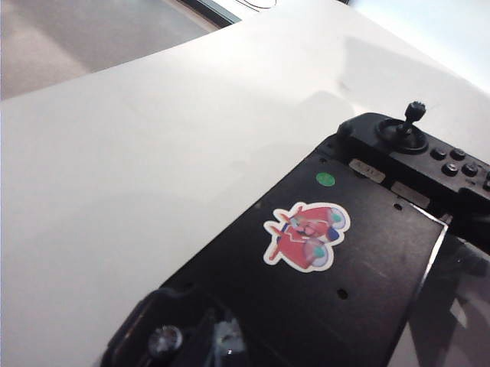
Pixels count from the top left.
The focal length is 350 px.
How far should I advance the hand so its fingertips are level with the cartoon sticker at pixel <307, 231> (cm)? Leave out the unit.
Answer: 6.4
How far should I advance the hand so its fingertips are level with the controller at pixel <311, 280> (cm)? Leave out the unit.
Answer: 4.1
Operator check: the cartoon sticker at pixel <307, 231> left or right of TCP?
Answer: right
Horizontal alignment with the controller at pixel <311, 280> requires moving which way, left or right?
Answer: right
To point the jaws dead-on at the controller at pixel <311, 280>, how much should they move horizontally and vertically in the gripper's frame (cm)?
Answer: right by 3.3, down by 2.4
